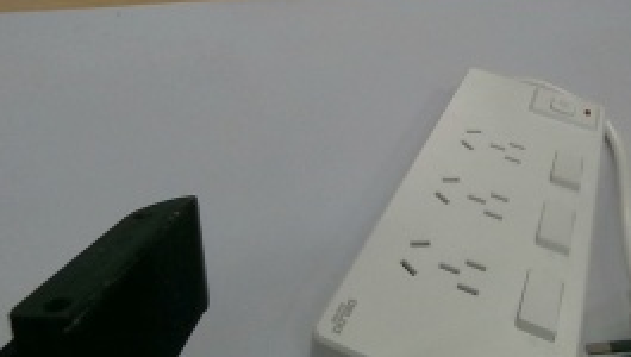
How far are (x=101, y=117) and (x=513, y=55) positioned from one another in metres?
0.288

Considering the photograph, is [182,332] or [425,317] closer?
[182,332]

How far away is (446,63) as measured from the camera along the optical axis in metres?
0.369

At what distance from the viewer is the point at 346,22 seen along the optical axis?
16.16 inches

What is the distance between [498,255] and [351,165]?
0.335ft

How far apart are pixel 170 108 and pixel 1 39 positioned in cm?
14.4

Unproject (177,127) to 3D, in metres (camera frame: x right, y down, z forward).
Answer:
(-0.075, -0.028, 0.296)

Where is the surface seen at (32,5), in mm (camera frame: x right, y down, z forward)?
(-226, -139, 443)

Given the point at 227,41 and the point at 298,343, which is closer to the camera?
the point at 298,343

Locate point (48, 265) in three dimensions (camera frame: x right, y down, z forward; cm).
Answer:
(-10.7, 3.5, 22.1)

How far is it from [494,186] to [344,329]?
10.3 cm

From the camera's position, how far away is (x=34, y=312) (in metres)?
0.065

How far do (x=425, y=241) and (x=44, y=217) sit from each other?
0.167 meters

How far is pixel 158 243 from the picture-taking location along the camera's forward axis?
8.5cm

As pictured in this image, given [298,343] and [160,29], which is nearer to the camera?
[298,343]

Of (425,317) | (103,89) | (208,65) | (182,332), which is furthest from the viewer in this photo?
(208,65)

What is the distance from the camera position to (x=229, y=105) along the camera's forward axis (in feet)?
1.032

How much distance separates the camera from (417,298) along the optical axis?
0.597ft

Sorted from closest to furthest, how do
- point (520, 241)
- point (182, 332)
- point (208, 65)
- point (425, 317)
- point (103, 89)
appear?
point (182, 332) → point (425, 317) → point (520, 241) → point (103, 89) → point (208, 65)

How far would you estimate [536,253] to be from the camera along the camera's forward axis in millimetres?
200

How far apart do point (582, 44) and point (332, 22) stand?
20.7cm

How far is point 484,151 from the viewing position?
0.249 m

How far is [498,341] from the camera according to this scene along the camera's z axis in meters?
0.169
